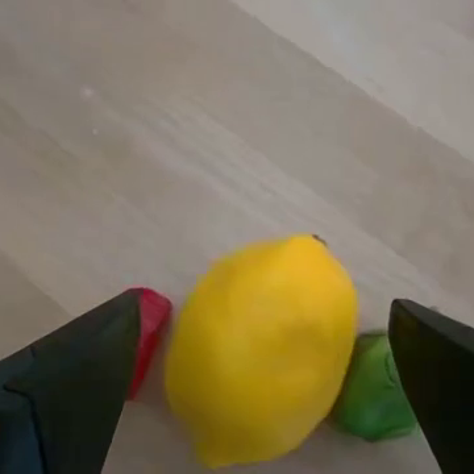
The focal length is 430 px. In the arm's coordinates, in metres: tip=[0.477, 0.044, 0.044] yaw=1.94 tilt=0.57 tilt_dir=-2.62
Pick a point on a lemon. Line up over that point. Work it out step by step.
Lemon: pixel (261, 345)
Going straight down, the gripper lands at: (271, 311)
Offset right in the picture ~ -0.003 m
Offset up in the picture ~ -0.008 m
Picture right, in the arm's axes = (cos(yaw), sin(yaw)) = (cos(1.94), sin(1.94)) = (-0.361, 0.933)
Picture up, in the arm's axes = (-sin(yaw), cos(yaw)) = (-0.933, -0.361)
Move = offset right * picture right + offset up * picture up = -0.003 * (-0.361, 0.933) + (-0.008) * (-0.933, -0.361) = (0.009, 0.000) m
Goal = tip + move = (0.477, 0.044) + (0.009, 0.000) = (0.486, 0.044) m
Length of the move = sqrt(0.009**2 + 0.000**2) = 0.009 m
Lined up to begin with (within 0.02 m)? 0.009 < 0.02, so yes
